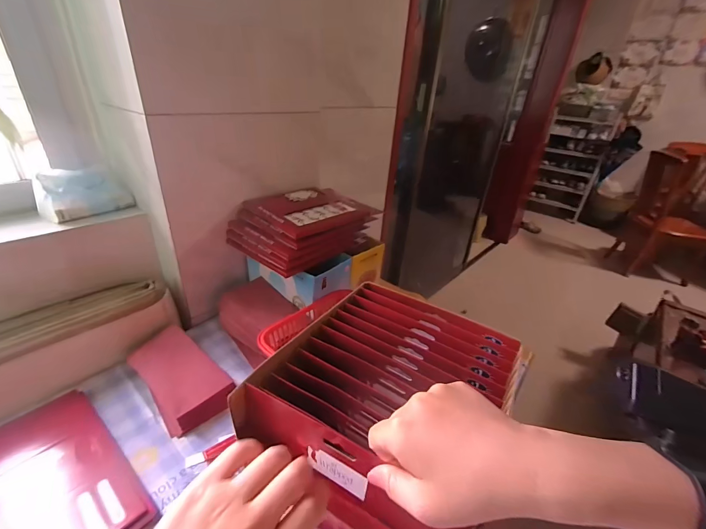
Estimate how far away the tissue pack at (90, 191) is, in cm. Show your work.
Edge pixels: (37, 208), (128, 189)
True size ≈ 17.1 cm
Apparent size = √((128 - 37)² + (208 - 189)²) = 93 px
Focal length ≈ 330 px
Distance from the camera = focal length · true size / apparent size = 330 · 17.1 / 93 = 60.7 cm
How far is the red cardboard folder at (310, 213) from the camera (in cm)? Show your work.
Edge pixels: (241, 205), (379, 212)
True size ≈ 29.1 cm
Apparent size = √((379 - 241)² + (212 - 205)²) = 138 px
Distance from the camera = focal length · true size / apparent size = 330 · 29.1 / 138 = 69.6 cm
